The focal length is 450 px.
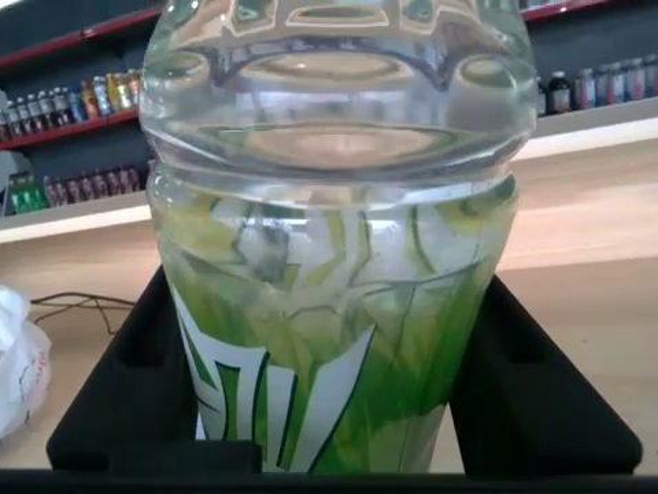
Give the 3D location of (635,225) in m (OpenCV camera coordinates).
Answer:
(0.310, -0.022, 0.489)

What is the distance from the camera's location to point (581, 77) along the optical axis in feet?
4.940

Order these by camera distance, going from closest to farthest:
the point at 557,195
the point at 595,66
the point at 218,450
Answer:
1. the point at 218,450
2. the point at 557,195
3. the point at 595,66

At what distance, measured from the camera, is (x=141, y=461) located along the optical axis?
5.8 cm

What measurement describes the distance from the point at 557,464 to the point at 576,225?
493 mm

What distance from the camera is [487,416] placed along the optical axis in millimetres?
82

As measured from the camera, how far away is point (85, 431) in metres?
0.063

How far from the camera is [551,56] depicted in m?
1.626

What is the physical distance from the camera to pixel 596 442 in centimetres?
6.7

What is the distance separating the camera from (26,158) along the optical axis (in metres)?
2.032

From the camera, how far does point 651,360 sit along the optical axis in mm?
360

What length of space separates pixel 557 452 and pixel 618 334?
39.1cm

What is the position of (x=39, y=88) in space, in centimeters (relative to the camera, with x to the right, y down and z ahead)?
(-137.7, -75.5, 201.3)

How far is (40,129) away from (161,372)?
2283 mm

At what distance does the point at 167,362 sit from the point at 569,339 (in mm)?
399

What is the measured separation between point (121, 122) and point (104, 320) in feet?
5.075

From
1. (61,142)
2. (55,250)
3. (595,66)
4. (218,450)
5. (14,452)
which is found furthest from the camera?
(61,142)

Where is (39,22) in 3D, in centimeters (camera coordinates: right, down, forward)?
(-139.5, -108.3, 203.6)

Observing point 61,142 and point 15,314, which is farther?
point 61,142

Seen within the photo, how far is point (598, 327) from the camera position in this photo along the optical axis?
1.338 ft

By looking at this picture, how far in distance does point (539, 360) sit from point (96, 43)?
229.3 centimetres

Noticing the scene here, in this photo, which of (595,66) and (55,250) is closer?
(55,250)

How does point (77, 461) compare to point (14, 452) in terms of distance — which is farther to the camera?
point (14, 452)
